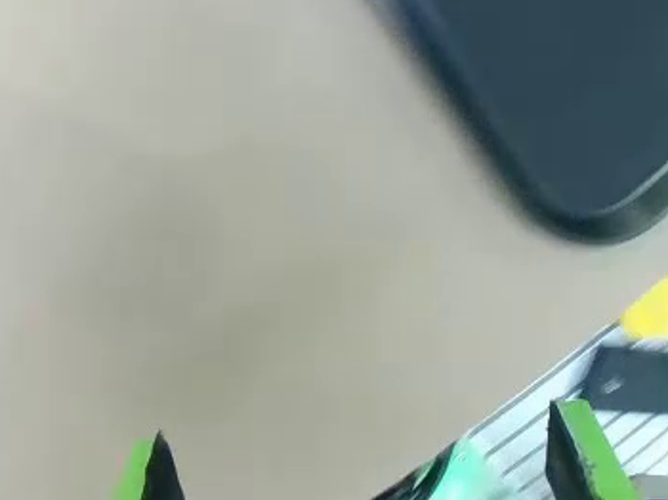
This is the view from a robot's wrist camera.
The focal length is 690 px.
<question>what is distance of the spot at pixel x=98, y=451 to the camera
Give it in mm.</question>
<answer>356 millimetres</answer>
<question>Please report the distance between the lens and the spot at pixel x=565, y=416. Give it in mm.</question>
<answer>121 millimetres</answer>
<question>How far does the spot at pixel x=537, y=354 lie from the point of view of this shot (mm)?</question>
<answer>372 millimetres</answer>
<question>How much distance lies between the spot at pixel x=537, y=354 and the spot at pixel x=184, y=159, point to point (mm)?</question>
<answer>216 millimetres</answer>
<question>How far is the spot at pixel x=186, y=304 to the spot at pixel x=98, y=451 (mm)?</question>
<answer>105 millimetres</answer>
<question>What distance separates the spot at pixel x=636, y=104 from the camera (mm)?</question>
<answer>325 millimetres</answer>
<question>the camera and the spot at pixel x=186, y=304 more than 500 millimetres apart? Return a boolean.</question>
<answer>false</answer>
